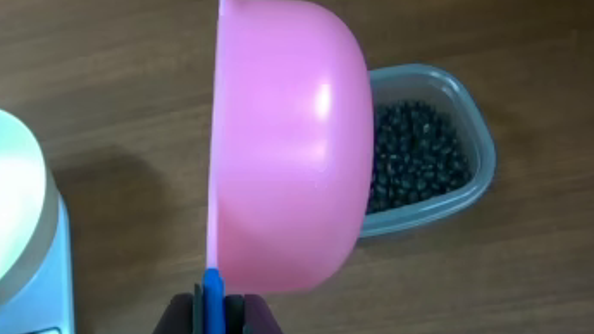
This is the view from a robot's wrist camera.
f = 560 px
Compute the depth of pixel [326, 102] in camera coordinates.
Maybe 9.7cm.
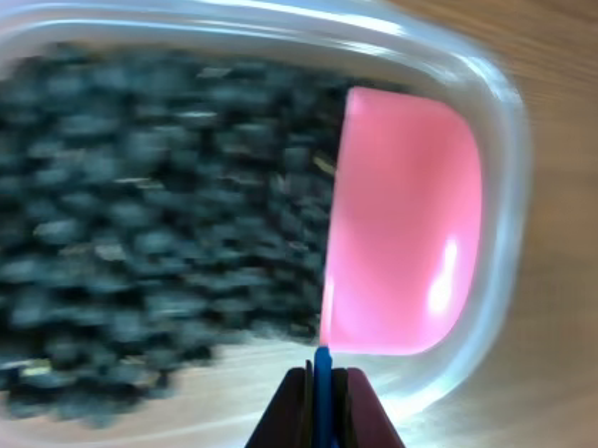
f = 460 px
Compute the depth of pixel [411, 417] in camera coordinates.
Maybe 25.4cm.
